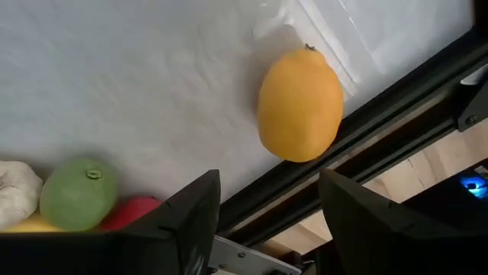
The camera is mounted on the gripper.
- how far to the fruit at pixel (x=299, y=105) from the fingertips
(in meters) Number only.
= 0.054
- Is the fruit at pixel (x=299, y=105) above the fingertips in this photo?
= yes
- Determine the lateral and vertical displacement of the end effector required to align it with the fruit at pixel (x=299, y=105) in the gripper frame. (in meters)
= right by 0.020, up by 0.024
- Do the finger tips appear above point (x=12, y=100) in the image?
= no
